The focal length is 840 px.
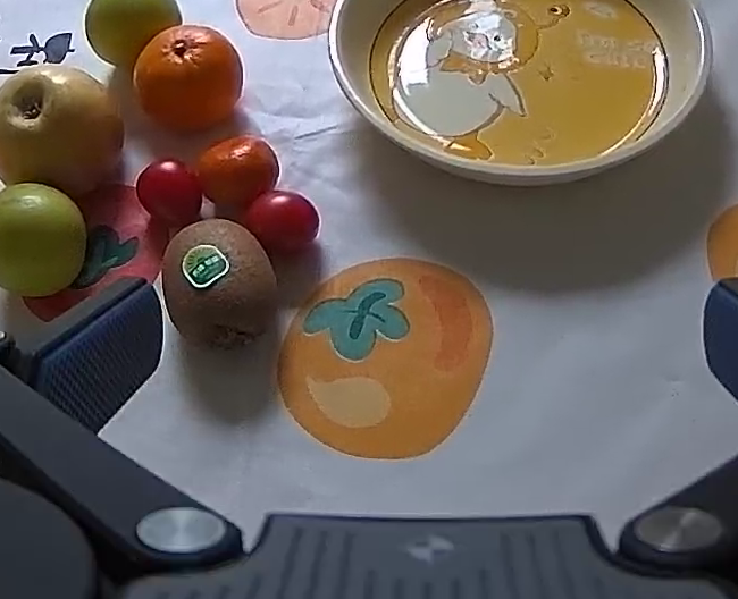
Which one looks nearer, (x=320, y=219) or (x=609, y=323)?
(x=609, y=323)

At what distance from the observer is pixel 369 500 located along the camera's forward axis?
338 millimetres

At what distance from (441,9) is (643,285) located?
0.670 ft

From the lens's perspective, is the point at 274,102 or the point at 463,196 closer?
the point at 463,196

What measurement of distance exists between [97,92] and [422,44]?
18.0cm

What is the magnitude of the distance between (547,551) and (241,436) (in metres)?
0.306

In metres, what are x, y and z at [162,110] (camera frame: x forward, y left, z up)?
(0.425, 0.108, 0.095)

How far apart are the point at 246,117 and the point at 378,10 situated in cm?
9.7

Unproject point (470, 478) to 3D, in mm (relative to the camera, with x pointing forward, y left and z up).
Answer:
(339, -40, -74)

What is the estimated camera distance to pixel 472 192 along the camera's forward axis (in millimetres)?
409

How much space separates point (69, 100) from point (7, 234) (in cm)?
7.4

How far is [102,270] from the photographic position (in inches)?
15.95

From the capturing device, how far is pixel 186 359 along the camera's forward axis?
1.238 ft

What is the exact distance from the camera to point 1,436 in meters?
0.077

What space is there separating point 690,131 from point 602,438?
6.98 inches

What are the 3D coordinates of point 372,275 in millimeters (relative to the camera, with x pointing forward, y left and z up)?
(392, -2, 11)

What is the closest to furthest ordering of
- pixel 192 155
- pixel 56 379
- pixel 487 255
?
1. pixel 56 379
2. pixel 487 255
3. pixel 192 155

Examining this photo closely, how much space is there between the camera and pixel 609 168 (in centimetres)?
37.1

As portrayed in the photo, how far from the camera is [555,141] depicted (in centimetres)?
41.2

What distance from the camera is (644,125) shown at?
0.408m

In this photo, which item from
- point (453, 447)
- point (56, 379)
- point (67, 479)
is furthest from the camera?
point (453, 447)

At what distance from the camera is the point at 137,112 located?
1.492ft

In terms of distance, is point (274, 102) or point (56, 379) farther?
point (274, 102)
